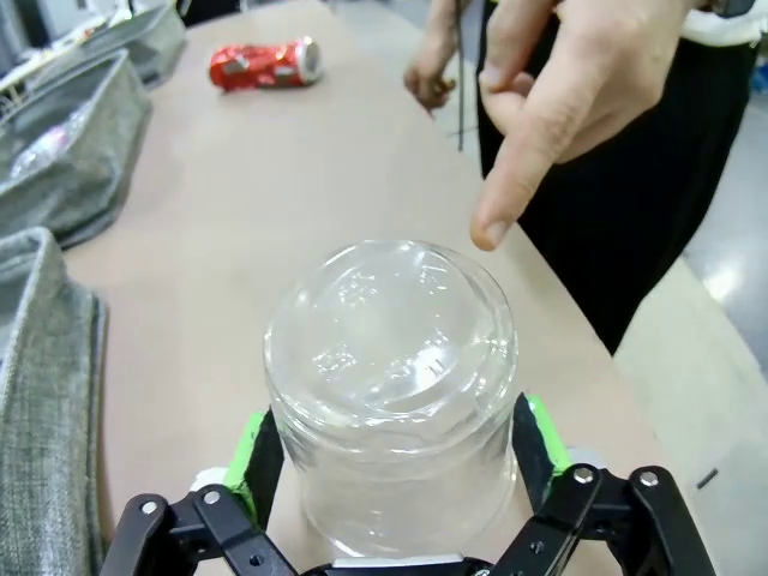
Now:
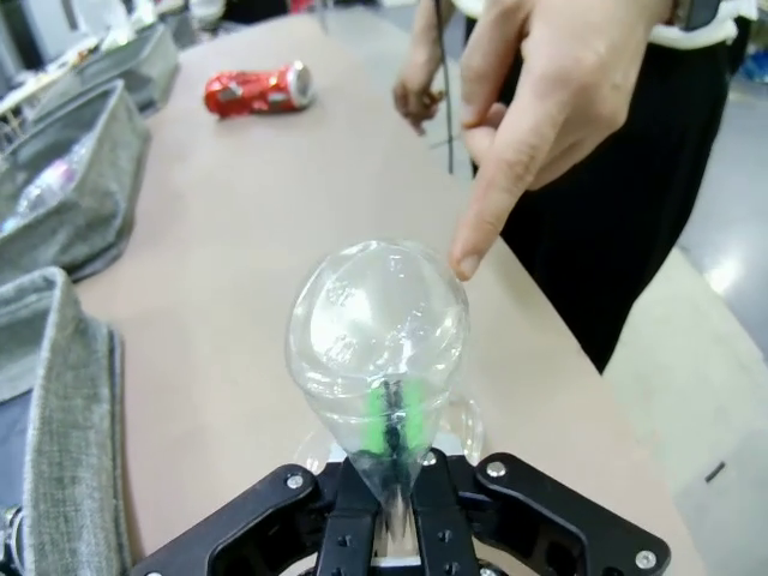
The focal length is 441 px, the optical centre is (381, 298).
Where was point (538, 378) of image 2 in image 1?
[549, 365]
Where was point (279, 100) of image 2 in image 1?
[286, 74]
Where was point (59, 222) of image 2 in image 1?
[51, 185]
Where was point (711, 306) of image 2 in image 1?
[709, 312]
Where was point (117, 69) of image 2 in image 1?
[122, 39]
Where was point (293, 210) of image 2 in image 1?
[294, 182]
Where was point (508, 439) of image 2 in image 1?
hidden
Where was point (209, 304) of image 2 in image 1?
[201, 273]
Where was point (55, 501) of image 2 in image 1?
[21, 473]
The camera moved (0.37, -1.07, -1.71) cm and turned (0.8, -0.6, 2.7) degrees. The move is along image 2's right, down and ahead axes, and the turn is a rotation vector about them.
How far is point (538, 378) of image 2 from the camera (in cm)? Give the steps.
Same point in image 1: (549, 365)
Lens distortion: too large to triangulate
Estimated depth: about 22.1 cm
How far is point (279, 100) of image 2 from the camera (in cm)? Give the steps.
Same point in image 1: (286, 74)
Lens distortion: too large to triangulate
Estimated depth: about 43.8 cm
